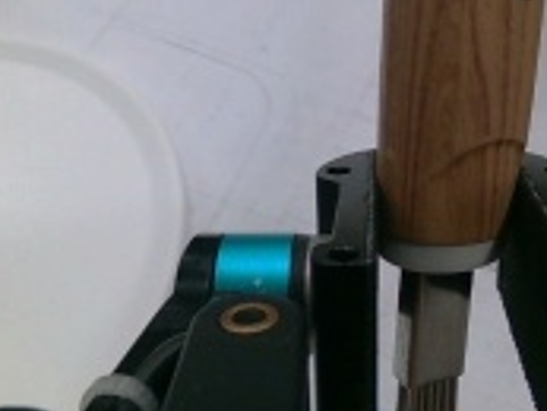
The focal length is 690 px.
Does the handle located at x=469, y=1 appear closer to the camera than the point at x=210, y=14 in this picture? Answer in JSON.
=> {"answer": true}
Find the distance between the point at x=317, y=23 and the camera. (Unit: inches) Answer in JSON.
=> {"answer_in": 13.5}
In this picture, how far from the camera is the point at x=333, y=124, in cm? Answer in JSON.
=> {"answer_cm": 31.1}
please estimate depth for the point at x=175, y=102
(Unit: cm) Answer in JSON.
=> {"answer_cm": 32.4}
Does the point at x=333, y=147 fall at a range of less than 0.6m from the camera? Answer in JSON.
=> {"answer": true}
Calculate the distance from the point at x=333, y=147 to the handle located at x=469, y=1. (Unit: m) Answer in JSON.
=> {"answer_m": 0.226}
